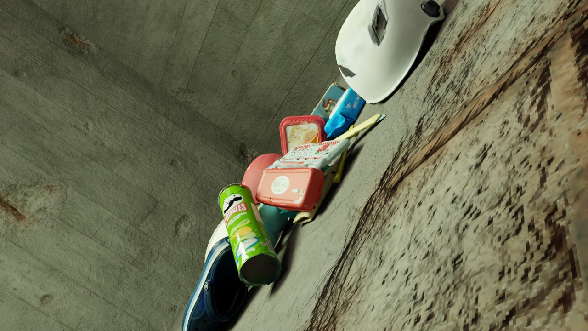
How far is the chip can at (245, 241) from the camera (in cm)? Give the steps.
Opposite edges: (235, 183), (264, 285)
True span across the line of sight ≈ 19.2 cm
Span in the image = √((264 - 235)² + (285 - 183)²) = 106 px
Focal length ≈ 420 px
Depth = focal length · true span / span in the image = 420 · 19.2 / 106 = 76.1 cm
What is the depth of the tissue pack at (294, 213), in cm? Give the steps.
Opposite edges: (279, 213), (329, 167)
True span across the line of sight ≈ 14.0 cm
Span in the image = √((329 - 279)² + (213 - 167)²) = 68 px
Depth = focal length · true span / span in the image = 420 · 14.0 / 68 = 86.5 cm
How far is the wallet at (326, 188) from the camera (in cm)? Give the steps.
Opposite edges: (337, 165), (298, 224)
True span across the line of sight ≈ 13.0 cm
Span in the image = √((337 - 298)² + (224 - 165)²) = 71 px
Depth = focal length · true span / span in the image = 420 · 13.0 / 71 = 76.9 cm
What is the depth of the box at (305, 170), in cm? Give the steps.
Opposite edges: (257, 201), (349, 140)
True span across the line of sight ≈ 20.6 cm
Span in the image = √((349 - 257)² + (201 - 140)²) = 110 px
Depth = focal length · true span / span in the image = 420 · 20.6 / 110 = 78.7 cm
